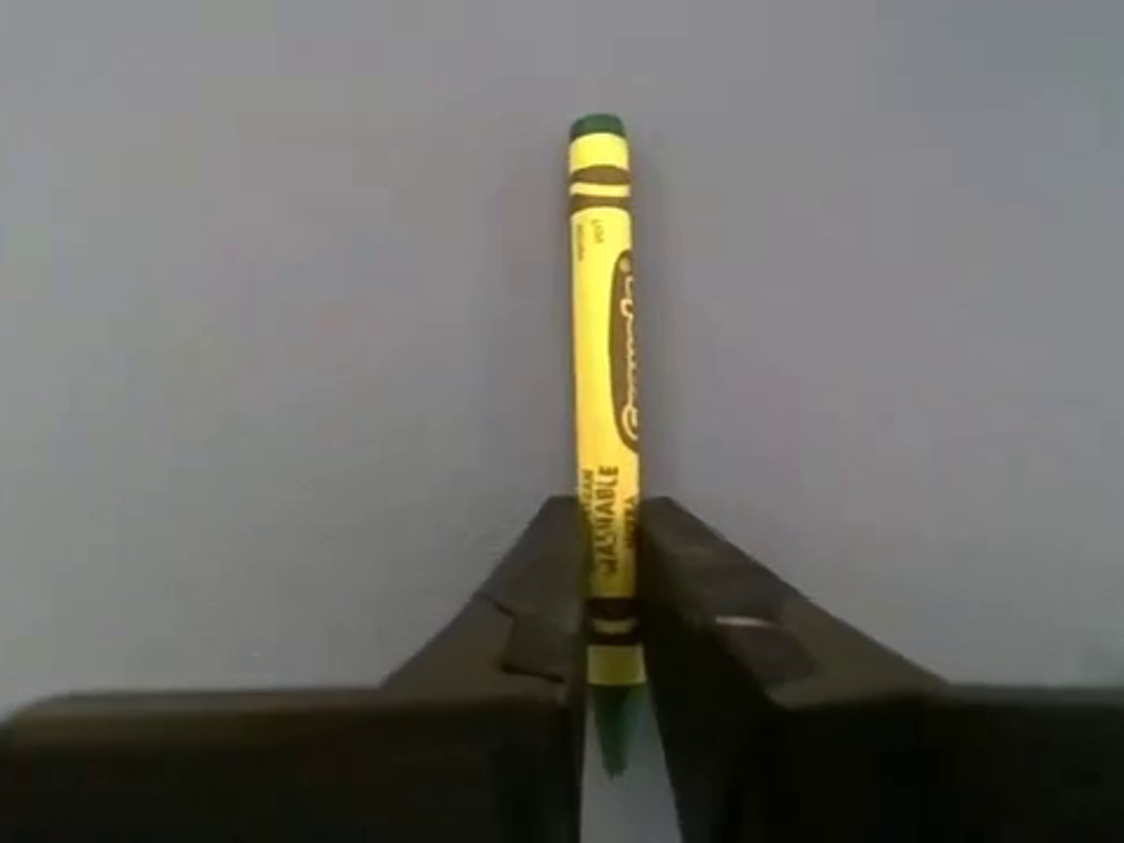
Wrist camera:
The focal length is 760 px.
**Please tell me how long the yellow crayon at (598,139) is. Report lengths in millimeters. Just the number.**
74

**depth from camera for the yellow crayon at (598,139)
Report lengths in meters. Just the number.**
0.101

